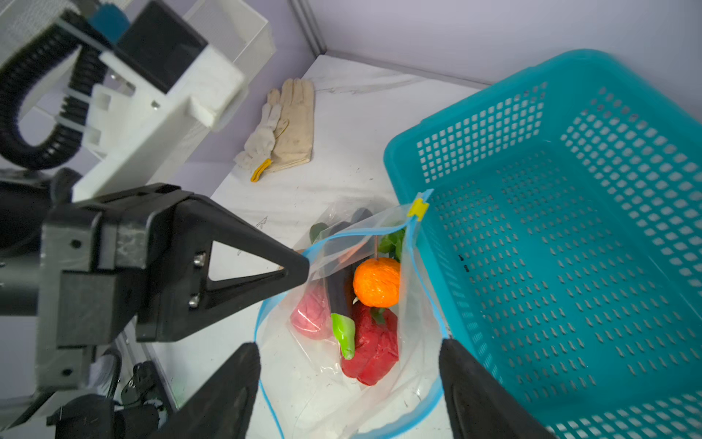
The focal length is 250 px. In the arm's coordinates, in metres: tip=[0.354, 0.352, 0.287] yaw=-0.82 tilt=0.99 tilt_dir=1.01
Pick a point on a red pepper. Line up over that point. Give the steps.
Red pepper: at (373, 342)
Spot straight below the gripper: (420, 348)
Error right in the image ~ -0.036 m
Error up in the image ~ 0.006 m
Image right, in the arm's axes = (cos(yaw), sin(yaw)) = (cos(-0.82), sin(-0.82)) = (0.682, -0.731)
Image up, in the arm's axes = (-sin(yaw), cos(yaw)) = (0.731, 0.682)
Move = error right * image right + error up * image up = -0.036 * (0.682, -0.731) + 0.006 * (0.731, 0.682) = (-0.020, 0.030) m
Goal = tip + move = (0.354, 0.352) + (-0.020, 0.030) = (0.334, 0.382) m
Distance to move = sqrt((-0.020)**2 + 0.030**2) = 0.036 m
Lined up before the move (within 0.02 m)? 0.036 >= 0.02, so no
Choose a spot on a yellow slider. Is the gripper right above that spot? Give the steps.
Yellow slider: at (417, 207)
Spot straight below the gripper: (420, 348)
Error right in the image ~ 0.031 m
Error up in the image ~ 0.085 m
Image right, in the arm's axes = (cos(yaw), sin(yaw)) = (cos(-0.82), sin(-0.82)) = (0.682, -0.731)
Image up, in the arm's axes = (-sin(yaw), cos(yaw)) = (0.731, 0.682)
Move = error right * image right + error up * image up = 0.031 * (0.682, -0.731) + 0.085 * (0.731, 0.682) = (0.083, 0.035) m
Goal = tip + move = (0.354, 0.352) + (0.083, 0.035) = (0.437, 0.387) m
Distance to move = sqrt(0.083**2 + 0.035**2) = 0.090 m
Lined up (within 0.02 m)? 0.090 >= 0.02, so no
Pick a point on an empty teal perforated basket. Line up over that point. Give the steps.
Empty teal perforated basket: at (569, 227)
Spot straight below the gripper: (420, 348)
Error right in the image ~ 0.198 m
Error up in the image ~ 0.124 m
Image right, in the arm's axes = (cos(yaw), sin(yaw)) = (cos(-0.82), sin(-0.82)) = (0.682, -0.731)
Image up, in the arm's axes = (-sin(yaw), cos(yaw)) = (0.731, 0.682)
Move = error right * image right + error up * image up = 0.198 * (0.682, -0.731) + 0.124 * (0.731, 0.682) = (0.226, -0.060) m
Goal = tip + move = (0.354, 0.352) + (0.226, -0.060) = (0.580, 0.292) m
Distance to move = sqrt(0.226**2 + (-0.060)**2) = 0.234 m
Lined up before the move (within 0.02 m)? 0.234 >= 0.02, so no
